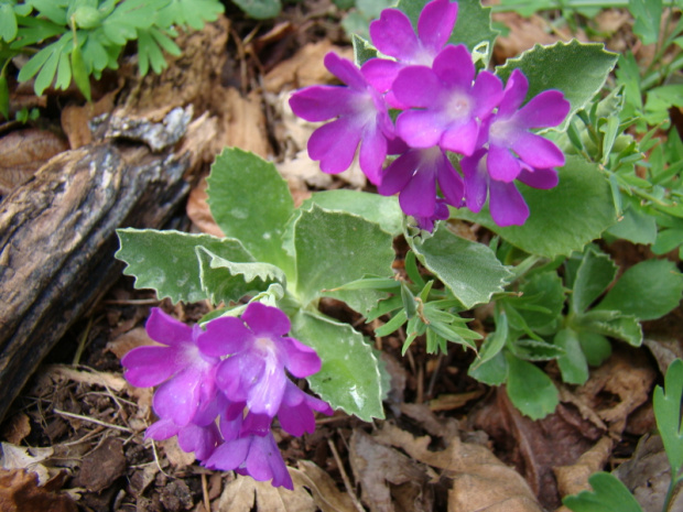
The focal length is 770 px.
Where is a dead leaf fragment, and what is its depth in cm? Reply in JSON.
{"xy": [101, 466], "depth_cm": 19.9}
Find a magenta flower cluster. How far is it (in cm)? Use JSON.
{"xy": [227, 389], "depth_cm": 15.9}
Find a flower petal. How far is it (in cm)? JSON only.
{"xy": [323, 102], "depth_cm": 16.4}
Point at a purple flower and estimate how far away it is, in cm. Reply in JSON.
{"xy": [348, 122], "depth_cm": 16.9}
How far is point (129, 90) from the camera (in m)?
0.240
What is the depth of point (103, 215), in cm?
21.4
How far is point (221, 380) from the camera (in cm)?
15.9
